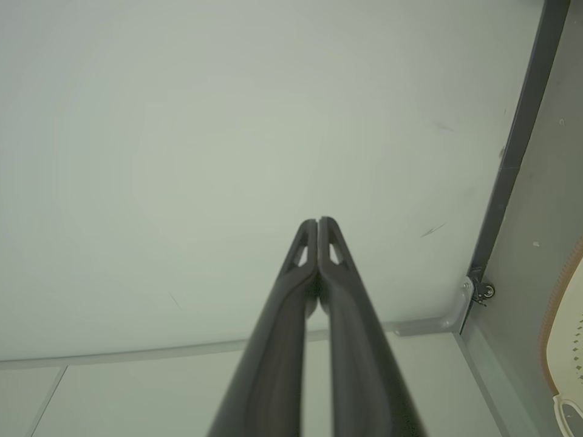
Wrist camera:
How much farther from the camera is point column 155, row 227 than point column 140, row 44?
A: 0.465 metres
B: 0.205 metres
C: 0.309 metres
B
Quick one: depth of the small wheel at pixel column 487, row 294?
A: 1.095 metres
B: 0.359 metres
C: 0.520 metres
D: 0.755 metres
D
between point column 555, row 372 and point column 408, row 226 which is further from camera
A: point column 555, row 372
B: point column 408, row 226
B
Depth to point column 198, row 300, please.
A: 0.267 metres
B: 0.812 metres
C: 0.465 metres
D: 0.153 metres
B
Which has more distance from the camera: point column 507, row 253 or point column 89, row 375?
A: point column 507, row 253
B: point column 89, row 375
B
